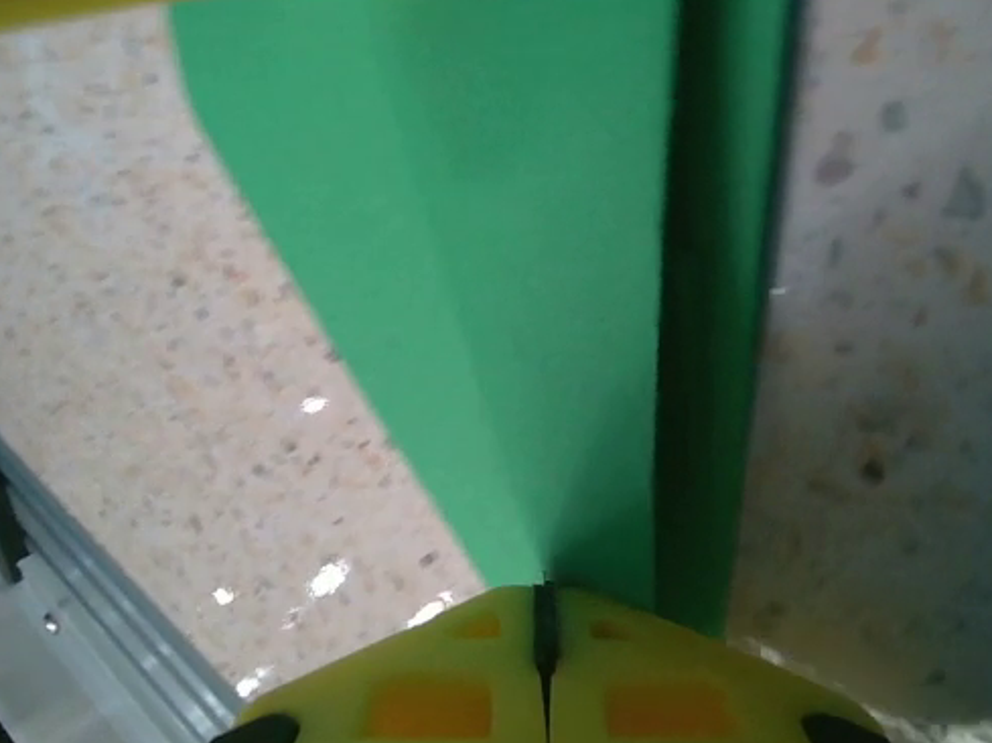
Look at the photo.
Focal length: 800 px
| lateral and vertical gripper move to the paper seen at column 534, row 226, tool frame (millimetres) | left: 2; up: 46 |
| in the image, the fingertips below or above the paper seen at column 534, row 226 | below |
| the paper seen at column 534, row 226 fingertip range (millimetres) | 47 |
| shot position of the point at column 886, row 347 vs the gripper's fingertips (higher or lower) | higher |
